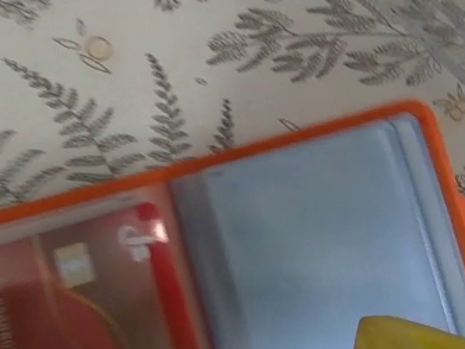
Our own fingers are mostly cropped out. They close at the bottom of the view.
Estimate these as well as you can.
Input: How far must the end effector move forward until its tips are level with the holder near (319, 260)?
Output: Around 5.4 cm forward.
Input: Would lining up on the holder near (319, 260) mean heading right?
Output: yes
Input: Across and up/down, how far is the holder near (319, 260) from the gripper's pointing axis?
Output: The gripper should go 4.4 cm right and 2.3 cm down.
